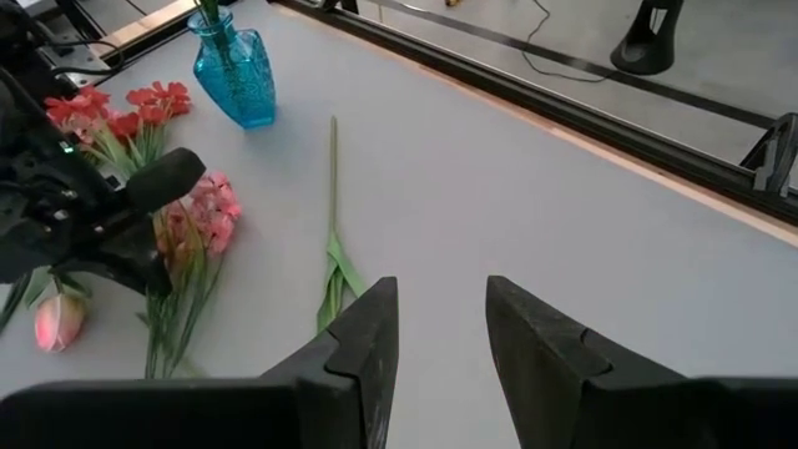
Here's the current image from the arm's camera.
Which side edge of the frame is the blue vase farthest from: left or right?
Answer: Right
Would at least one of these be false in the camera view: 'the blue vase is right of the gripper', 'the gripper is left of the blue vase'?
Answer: Yes
